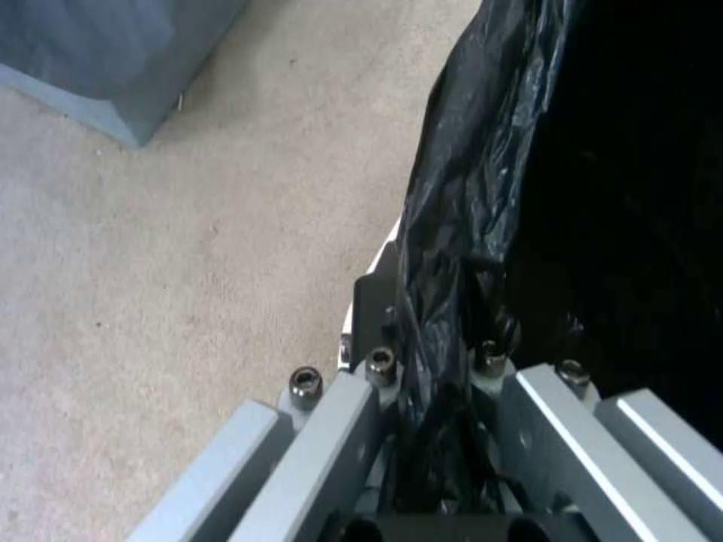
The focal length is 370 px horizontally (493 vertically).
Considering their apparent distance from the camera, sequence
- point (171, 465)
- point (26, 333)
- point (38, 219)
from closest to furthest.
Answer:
point (171, 465) < point (26, 333) < point (38, 219)

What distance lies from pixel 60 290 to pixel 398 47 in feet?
1.739

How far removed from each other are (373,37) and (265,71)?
0.175m

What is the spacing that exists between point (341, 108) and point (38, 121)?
479mm

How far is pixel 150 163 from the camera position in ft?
1.730

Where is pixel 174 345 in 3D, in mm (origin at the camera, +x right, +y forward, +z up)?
(-217, 428, -62)

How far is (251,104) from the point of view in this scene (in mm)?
554

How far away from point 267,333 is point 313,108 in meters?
0.264

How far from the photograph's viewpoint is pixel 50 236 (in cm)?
49.4

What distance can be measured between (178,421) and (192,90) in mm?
385

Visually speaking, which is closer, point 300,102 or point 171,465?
point 171,465

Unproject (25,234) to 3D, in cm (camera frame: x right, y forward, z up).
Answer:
(-45.6, 49.7, 4.0)

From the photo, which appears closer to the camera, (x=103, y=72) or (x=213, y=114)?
(x=103, y=72)

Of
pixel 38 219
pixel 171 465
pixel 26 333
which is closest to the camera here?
pixel 171 465

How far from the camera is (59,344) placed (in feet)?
1.434

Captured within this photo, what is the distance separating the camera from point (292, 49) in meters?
0.589

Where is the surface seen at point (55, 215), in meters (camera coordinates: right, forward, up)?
(-0.423, 0.505, 0.061)

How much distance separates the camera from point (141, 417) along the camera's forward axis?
40.0 centimetres

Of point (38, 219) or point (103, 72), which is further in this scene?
point (38, 219)

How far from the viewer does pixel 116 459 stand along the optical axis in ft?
1.267

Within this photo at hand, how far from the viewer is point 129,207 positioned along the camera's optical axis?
0.502 meters

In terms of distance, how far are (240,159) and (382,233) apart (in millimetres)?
220

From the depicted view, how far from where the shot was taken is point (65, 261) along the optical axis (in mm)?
478
